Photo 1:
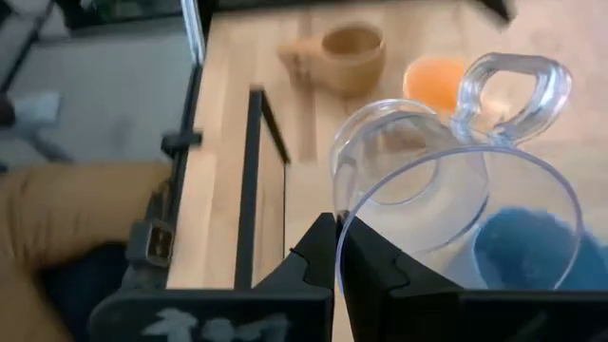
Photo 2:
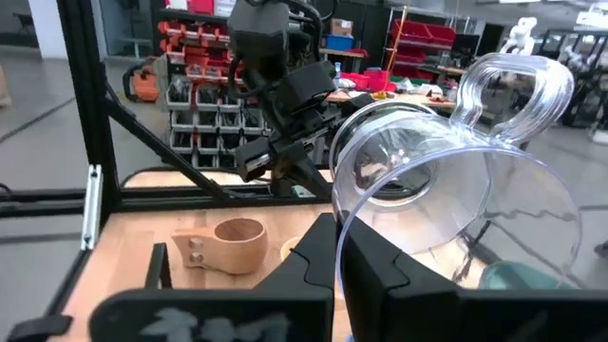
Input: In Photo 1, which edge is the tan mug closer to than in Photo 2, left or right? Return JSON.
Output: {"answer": "right"}
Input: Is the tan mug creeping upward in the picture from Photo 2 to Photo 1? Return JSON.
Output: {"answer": "yes"}
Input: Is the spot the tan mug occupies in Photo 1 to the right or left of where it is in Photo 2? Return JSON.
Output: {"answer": "right"}
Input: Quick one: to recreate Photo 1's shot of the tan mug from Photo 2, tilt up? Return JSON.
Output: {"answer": "no"}
